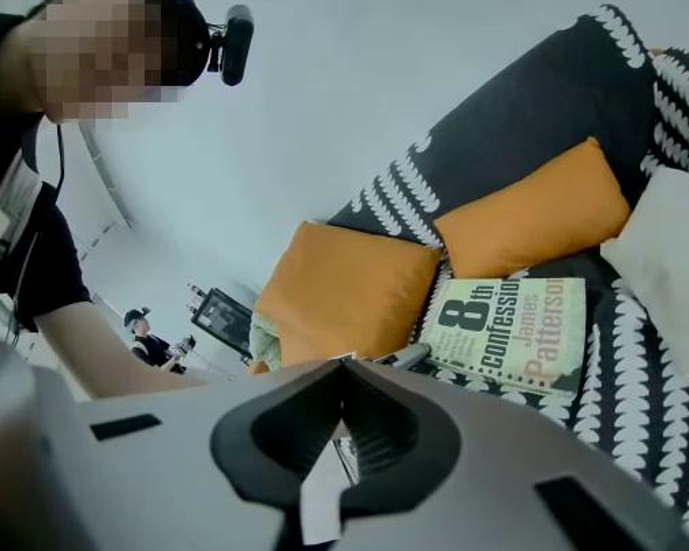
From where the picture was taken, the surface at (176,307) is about 89.5 inches away.
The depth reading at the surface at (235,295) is 93.7 inches.
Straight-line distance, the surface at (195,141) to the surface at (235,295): 79.6 inches.
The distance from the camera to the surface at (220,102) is 19.5 inches.
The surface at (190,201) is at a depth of 42.8 inches.
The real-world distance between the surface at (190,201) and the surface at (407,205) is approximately 51.8 inches.
